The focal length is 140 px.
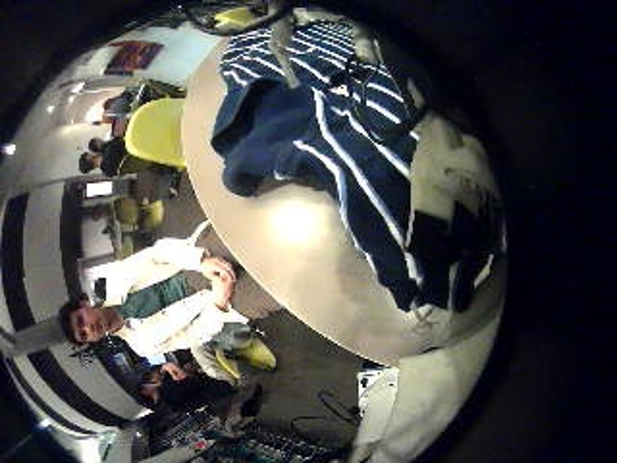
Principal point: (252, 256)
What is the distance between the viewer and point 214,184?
208 mm

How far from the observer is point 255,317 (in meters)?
0.549

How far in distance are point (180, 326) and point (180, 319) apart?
1.54 inches

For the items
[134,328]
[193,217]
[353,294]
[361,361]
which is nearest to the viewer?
[353,294]

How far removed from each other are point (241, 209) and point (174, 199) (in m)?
2.153

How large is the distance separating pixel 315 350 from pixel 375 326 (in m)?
1.209

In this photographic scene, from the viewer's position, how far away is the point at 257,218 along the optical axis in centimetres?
17.4

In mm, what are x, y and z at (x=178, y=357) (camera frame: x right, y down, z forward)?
(-661, 922, 1058)

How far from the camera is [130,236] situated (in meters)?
2.614

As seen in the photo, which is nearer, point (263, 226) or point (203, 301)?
point (263, 226)

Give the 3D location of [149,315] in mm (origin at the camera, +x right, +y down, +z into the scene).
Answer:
(-427, 247, 505)

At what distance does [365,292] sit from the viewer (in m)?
0.114

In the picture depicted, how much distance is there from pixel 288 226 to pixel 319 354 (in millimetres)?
1300

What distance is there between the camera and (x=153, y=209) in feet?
7.176

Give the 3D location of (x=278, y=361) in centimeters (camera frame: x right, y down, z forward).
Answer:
(28.4, 108.0, 126.8)

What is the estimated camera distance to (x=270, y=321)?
122.9cm

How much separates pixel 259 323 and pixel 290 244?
52.48 inches

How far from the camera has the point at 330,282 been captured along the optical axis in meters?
0.135

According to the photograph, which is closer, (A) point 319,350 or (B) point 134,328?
(B) point 134,328

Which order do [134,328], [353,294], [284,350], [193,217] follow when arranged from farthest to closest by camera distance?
[193,217] > [284,350] > [134,328] > [353,294]

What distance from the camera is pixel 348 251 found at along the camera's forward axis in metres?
0.119

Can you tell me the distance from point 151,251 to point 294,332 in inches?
46.49

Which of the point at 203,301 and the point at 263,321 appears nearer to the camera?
the point at 203,301
